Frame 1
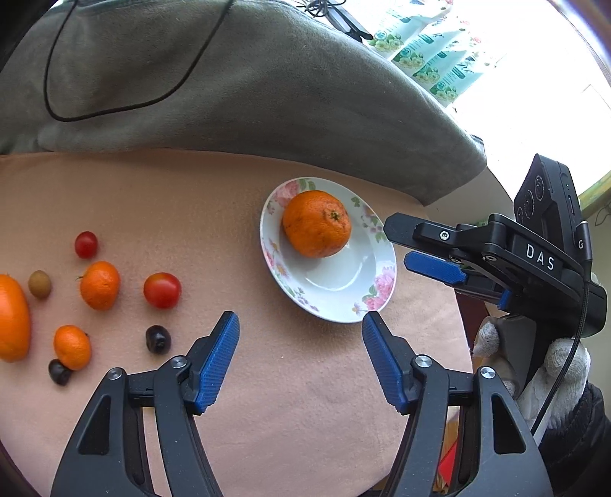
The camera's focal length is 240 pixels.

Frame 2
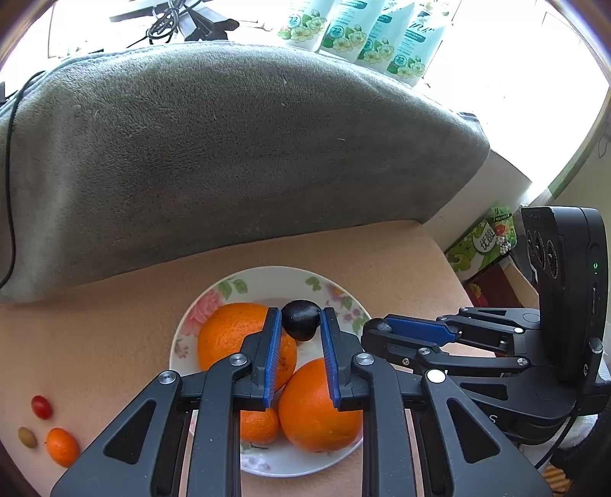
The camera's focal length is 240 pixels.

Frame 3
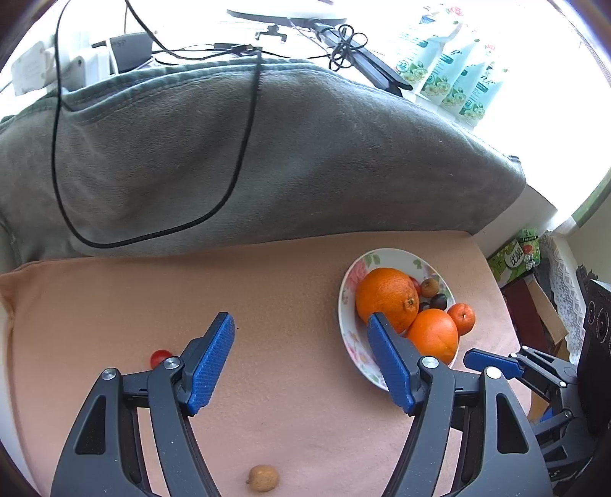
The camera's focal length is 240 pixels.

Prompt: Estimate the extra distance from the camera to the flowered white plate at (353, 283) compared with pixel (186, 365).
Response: 17.7 centimeters

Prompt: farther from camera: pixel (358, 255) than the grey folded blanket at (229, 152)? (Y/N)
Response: Y

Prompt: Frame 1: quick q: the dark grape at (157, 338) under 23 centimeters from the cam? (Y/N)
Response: Y

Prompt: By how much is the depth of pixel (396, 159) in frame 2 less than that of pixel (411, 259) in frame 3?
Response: 9.9 centimeters

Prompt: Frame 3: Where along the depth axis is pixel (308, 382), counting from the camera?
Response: 20.6 centimeters

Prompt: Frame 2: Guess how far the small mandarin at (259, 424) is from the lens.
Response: 12.1 centimeters

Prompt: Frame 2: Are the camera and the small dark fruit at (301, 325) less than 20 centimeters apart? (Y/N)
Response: Y

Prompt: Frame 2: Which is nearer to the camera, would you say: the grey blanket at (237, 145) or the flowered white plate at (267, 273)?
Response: The grey blanket

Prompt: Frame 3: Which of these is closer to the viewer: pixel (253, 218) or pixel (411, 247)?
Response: Pixel (253, 218)

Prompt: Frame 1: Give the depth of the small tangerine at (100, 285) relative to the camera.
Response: 12.6 centimeters

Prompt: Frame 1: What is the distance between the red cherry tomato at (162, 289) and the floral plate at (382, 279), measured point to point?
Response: 23.5 centimeters

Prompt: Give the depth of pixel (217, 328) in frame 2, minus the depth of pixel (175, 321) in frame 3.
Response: -6.0 centimeters

